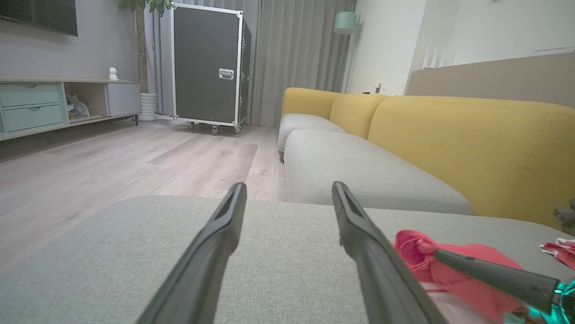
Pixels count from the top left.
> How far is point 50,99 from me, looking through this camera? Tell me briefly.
1.47 metres from the camera.
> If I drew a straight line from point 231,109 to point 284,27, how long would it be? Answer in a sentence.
It comes to 1.74 metres.
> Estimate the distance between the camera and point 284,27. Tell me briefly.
Approximately 3.27 metres.
